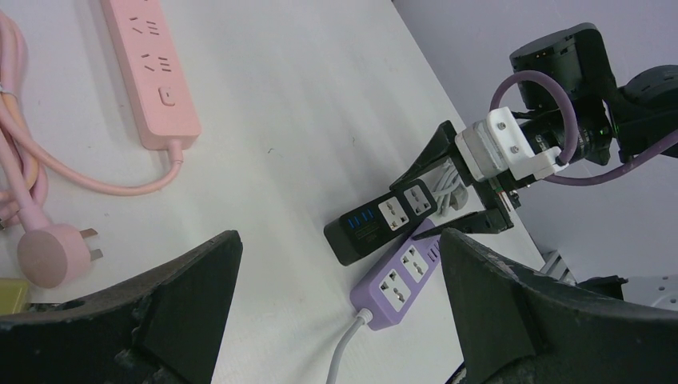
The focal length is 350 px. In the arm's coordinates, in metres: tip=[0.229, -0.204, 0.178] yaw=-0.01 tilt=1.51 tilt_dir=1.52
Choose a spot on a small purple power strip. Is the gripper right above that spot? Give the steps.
Small purple power strip: pixel (384, 294)
Where the gripper would land: (213, 322)
Gap right in the picture ≈ 0.151 m
Gap up in the picture ≈ 0.044 m
Picture right, in the arm's axes = (cos(yaw), sin(yaw)) = (cos(-0.01), sin(-0.01)) = (1.000, -0.010)
Picture up, in the arm's axes = (-sin(yaw), cos(yaw)) = (0.010, 1.000)
Move = gap right × picture right + gap up × picture up = 0.151 × (1.000, -0.010) + 0.044 × (0.010, 1.000) = (0.151, 0.042) m
New position = tip + move = (0.229, -0.204) + (0.151, 0.042) = (0.380, -0.162) m
Distance to move = √(0.151² + 0.042²) = 0.157 m
Lined up (within 0.02 m)? 0.157 ≥ 0.02, so no
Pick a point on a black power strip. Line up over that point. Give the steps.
Black power strip: pixel (394, 214)
Where the gripper would land: (213, 322)
Gap right in the picture ≈ 0.168 m
Gap up in the picture ≈ 0.138 m
Picture right, in the arm's axes = (cos(yaw), sin(yaw)) = (cos(-0.01), sin(-0.01)) = (1.000, -0.010)
Picture up, in the arm's axes = (-sin(yaw), cos(yaw)) = (0.010, 1.000)
Move = gap right × picture right + gap up × picture up = 0.168 × (1.000, -0.010) + 0.138 × (0.010, 1.000) = (0.169, 0.136) m
New position = tip + move = (0.229, -0.204) + (0.169, 0.136) = (0.398, -0.068) m
Distance to move = √(0.169² + 0.136²) = 0.217 m
Lined up already (within 0.02 m)? 0.217 ≥ 0.02, so no
